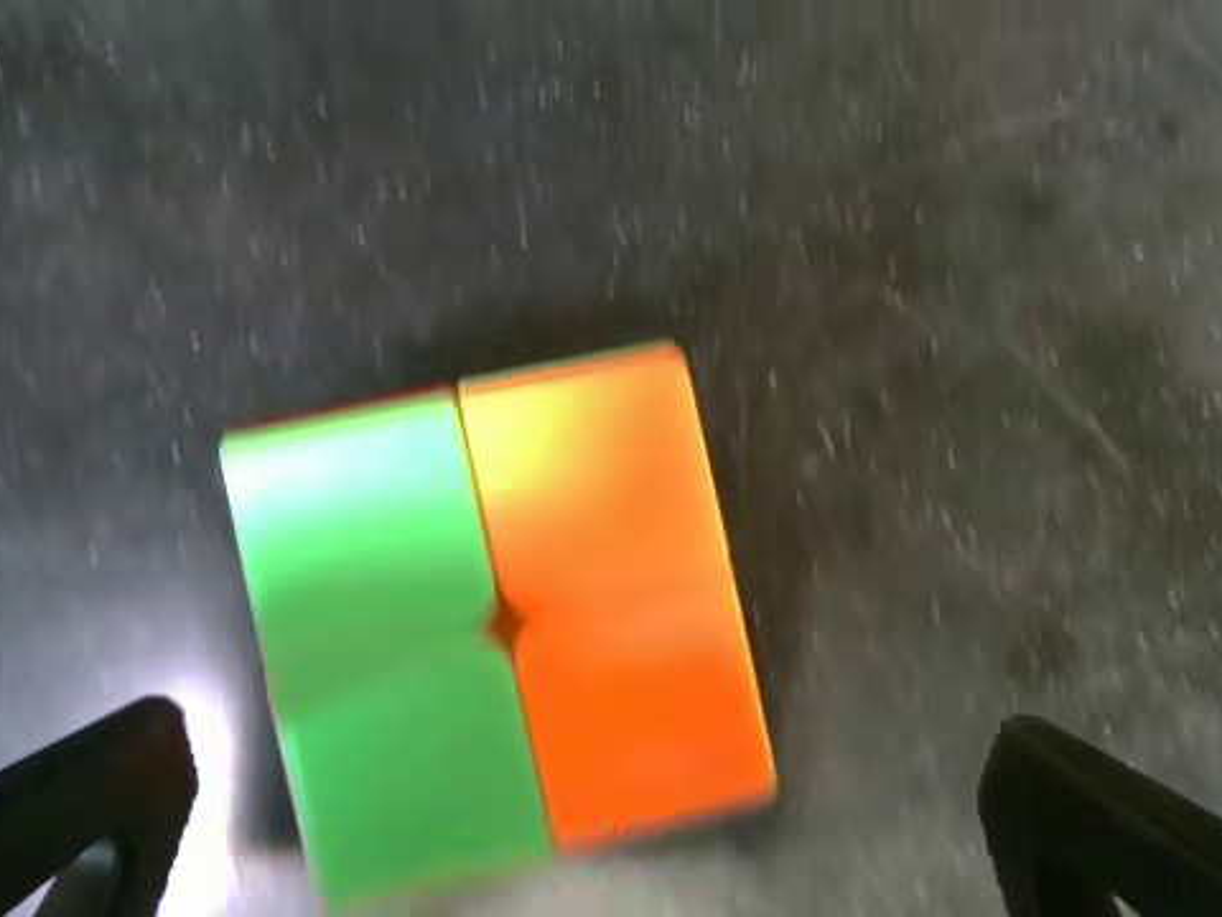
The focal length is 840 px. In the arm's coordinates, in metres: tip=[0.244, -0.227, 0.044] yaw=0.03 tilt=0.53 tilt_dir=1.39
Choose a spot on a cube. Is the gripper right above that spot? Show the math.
Cube: pixel (490, 625)
Spot straight below the gripper: (582, 700)
Offset right in the image ≈ -0.012 m
Offset up in the image ≈ 0.010 m
Image right, in the arm's axes = (cos(yaw), sin(yaw)) = (cos(0.03), sin(0.03)) = (1.000, 0.030)
Image up, in the arm's axes = (-sin(yaw), cos(yaw)) = (-0.030, 1.000)
Move = offset right · image right + offset up · image up = -0.012 · (1.000, 0.030) + 0.010 · (-0.030, 1.000) = (-0.012, 0.010) m
Target = tip + move = (0.244, -0.227) + (-0.012, 0.010) = (0.232, -0.217) m
Length of the move = √((-0.012)² + 0.010²) = 0.016 m
Lined up (within 0.02 m)? 0.016 < 0.02, so yes
